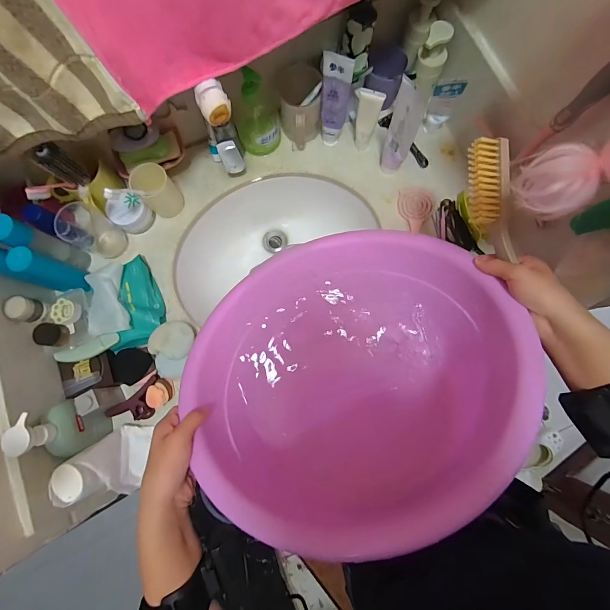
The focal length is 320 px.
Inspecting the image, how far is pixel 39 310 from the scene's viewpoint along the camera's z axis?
52.5 centimetres

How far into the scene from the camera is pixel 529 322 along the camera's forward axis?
328mm

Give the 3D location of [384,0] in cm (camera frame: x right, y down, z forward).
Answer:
(14.5, -55.9, 58.4)

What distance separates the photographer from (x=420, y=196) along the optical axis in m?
0.637

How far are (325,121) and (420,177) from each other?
22.6 centimetres

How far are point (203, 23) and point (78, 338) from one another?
0.521 m

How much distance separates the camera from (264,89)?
56.3 cm

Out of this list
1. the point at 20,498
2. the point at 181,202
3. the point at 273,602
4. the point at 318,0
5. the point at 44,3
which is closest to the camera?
the point at 44,3

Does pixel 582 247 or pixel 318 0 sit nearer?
pixel 318 0

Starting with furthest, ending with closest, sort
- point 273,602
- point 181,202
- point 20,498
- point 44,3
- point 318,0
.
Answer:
point 273,602
point 181,202
point 20,498
point 318,0
point 44,3

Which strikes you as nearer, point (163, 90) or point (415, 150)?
point (163, 90)

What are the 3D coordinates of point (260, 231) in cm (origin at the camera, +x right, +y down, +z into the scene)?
(-11.1, -18.3, 79.4)

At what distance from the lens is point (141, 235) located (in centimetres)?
63.9

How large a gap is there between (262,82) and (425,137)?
349mm

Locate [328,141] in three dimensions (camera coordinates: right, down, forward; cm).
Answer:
(5.0, -34.7, 67.4)

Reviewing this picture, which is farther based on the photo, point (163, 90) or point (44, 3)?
point (163, 90)

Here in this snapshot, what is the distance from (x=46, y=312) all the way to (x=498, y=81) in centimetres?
84.8

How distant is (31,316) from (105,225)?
0.196 meters

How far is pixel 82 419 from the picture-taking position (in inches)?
20.15

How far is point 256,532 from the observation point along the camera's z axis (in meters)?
0.287

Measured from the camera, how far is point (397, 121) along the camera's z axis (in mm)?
546

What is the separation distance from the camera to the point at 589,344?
31.0 centimetres

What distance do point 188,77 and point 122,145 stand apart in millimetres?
240
